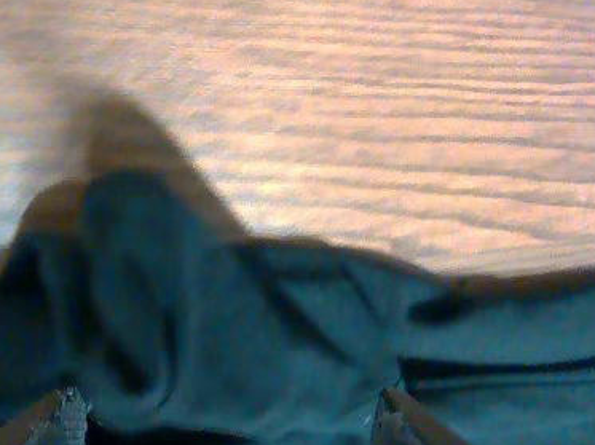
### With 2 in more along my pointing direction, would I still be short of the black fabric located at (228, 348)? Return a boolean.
True

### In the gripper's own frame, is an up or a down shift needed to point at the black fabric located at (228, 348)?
Down

